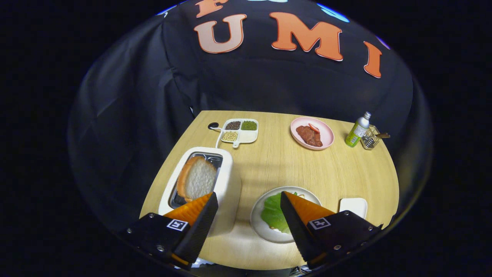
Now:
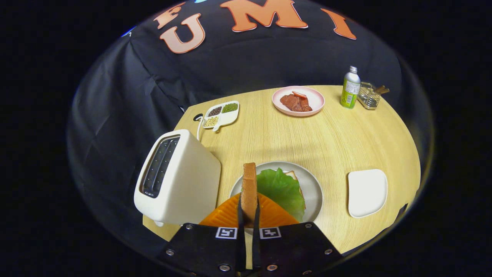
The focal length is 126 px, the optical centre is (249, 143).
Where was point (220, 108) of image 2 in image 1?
[239, 123]
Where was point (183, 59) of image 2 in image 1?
[208, 59]
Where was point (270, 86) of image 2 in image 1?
[286, 110]
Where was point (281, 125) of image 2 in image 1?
[295, 153]
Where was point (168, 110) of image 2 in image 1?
[177, 108]
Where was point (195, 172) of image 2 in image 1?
[232, 193]
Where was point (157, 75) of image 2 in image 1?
[175, 69]
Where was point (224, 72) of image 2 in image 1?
[247, 86]
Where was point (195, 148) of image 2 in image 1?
[235, 171]
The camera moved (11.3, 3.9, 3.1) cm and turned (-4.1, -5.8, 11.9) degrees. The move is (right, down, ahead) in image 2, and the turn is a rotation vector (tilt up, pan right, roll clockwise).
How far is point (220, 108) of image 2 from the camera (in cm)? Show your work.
Same point in image 1: (239, 123)
Lens distortion: too large to triangulate
Estimated depth ≈ 51.8 cm
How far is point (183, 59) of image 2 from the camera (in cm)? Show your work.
Same point in image 1: (208, 59)
Lens distortion: too large to triangulate
Estimated depth ≈ 52.6 cm
